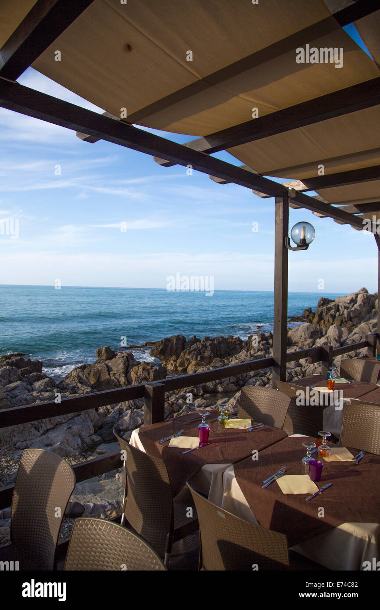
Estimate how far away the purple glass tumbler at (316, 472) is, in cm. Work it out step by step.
Edges: (315, 460), (315, 482)
True span ≈ 11.0 cm
Apparent span = 482 - 460 = 22 px
Focal length ≈ 340 px
Depth = focal length * true span / apparent span = 340 * 11.0 / 22 = 170.0 cm
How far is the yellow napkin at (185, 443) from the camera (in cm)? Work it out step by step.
Edges: (169, 441), (199, 443)
True span ≈ 18.2 cm
Apparent span = sqrt((199 - 169)^2 + (443 - 441)^2) = 30 px
Depth = focal length * true span / apparent span = 340 * 18.2 / 30 = 206.3 cm
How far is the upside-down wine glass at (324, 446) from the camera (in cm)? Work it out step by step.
Edges: (324, 431), (323, 457)
True span ≈ 14.8 cm
Apparent span = sqrt((324 - 323)^2 + (457 - 431)^2) = 26 px
Depth = focal length * true span / apparent span = 340 * 14.8 / 26 = 193.5 cm
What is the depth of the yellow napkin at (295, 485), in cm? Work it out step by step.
Edges: (277, 484), (316, 485)
True span ≈ 18.7 cm
Apparent span = sqrt((316 - 277)^2 + (485 - 484)^2) = 39 px
Depth = focal length * true span / apparent span = 340 * 18.7 / 39 = 163.0 cm
